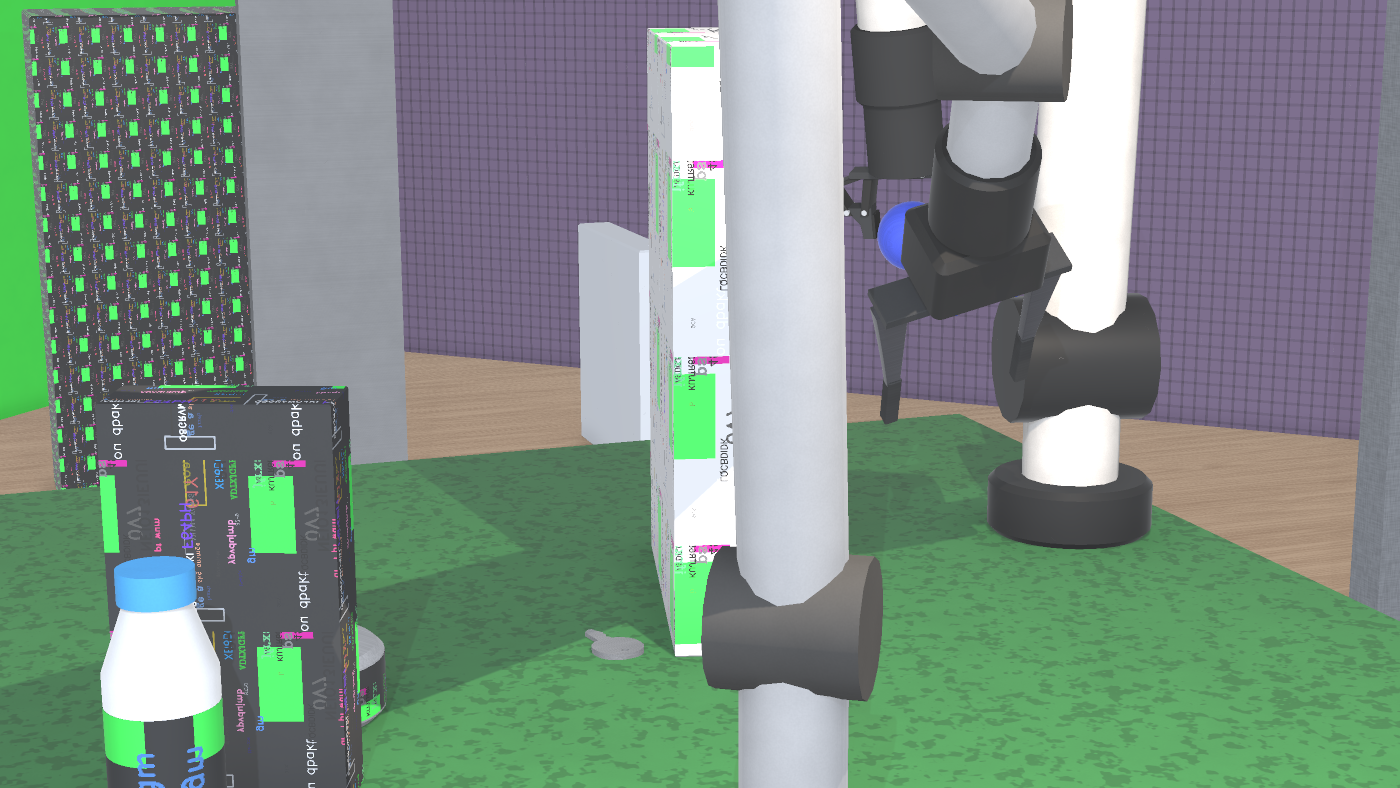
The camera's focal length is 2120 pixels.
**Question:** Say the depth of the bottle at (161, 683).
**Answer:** ~0.80 m

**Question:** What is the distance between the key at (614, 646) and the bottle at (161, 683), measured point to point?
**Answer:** ~0.35 m

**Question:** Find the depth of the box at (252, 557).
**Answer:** ~0.88 m

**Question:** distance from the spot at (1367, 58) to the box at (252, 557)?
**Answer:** ~3.63 m

